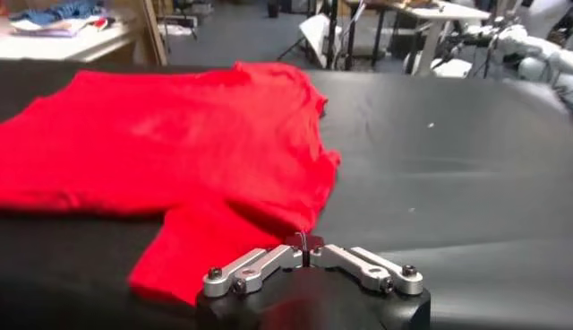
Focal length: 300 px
<question>At what distance from the camera does the point at (x=406, y=235) appear? A rough figure will do.</question>
<answer>It's about 30 centimetres away.</answer>
<question>In three-dimensional space, how far apart are the fabric @ (x=285, y=202) and the point at (x=492, y=150)? A rough figure will do.</question>
<answer>They're about 34 centimetres apart.</answer>
<question>Depth reading at the fabric @ (x=285, y=202)? A rough figure will do.</question>
<answer>Roughly 32 centimetres.</answer>
<question>The point at (x=239, y=201) and the point at (x=406, y=235): distance? A rough figure will do.</question>
<answer>Somewhere around 18 centimetres.</answer>
<question>In this picture, how far from the camera is the point at (x=239, y=201)? A rough figure will do.</question>
<answer>It's 31 centimetres away.</answer>
<question>Tell me the distance between the camera and the point at (x=140, y=176). A rough figure will do.</question>
<answer>35 centimetres.</answer>
